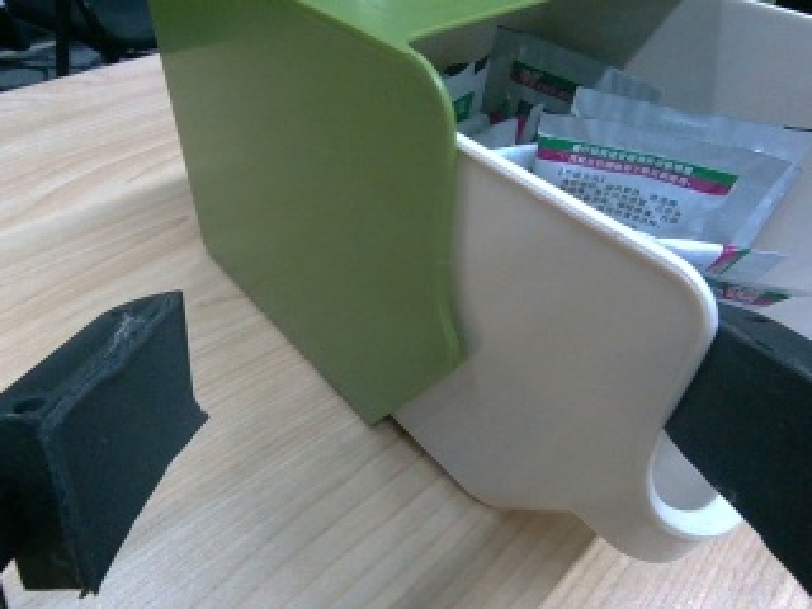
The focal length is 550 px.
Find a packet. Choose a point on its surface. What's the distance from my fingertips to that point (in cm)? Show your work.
Where the fingertips would meet: pixel (425, 336), depth ≈ 11.2 cm
Packet: pixel (686, 189), depth ≈ 15.6 cm
Forward = object depth − fingertip depth = 15.6 − 11.2 = 4.4 cm
Right of the fingertips ≈ 7.9 cm
Down from the fingertips ≈ -3.9 cm
Total distance = √(forward² + right² + down²) = √(4.4² + 7.9² + (-3.9)²) = 9.8 cm
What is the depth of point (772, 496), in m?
0.067
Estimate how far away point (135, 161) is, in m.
0.301
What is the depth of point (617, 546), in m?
0.115
